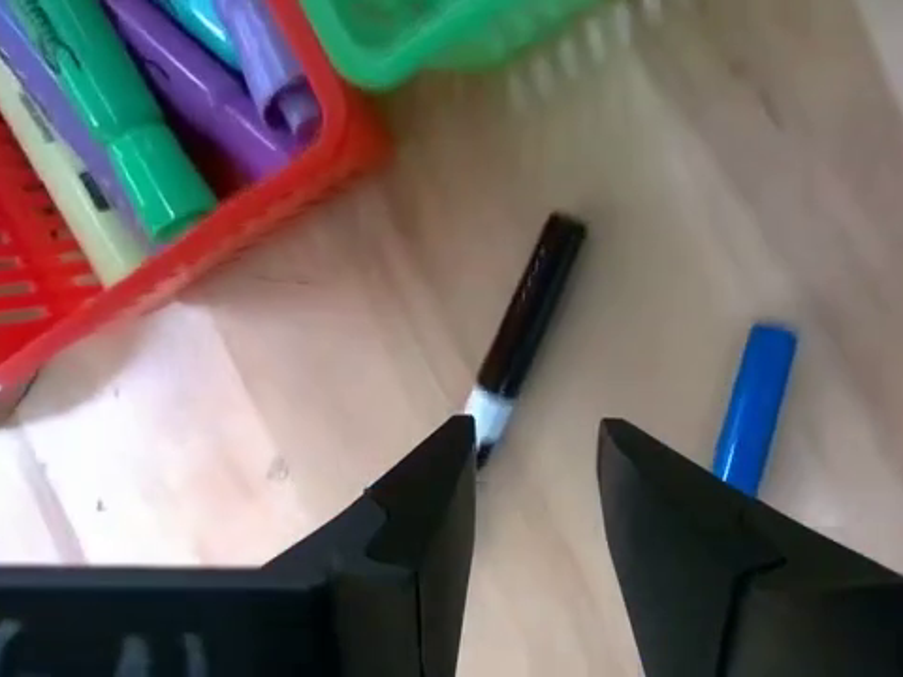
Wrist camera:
[request] Suppose a robot must pull the blue marker at (x=757, y=407), not push it, so it lines up with the image centre. Which side of the blue marker at (x=757, y=407) should the gripper hold, left or right?
[reply] left
[request] Suppose a pointer is wrongly resting on the blue marker at (x=757, y=407) instead of the black-and-white marker at (x=525, y=330). To fix it, should it slide right or left in the picture?
[reply] left
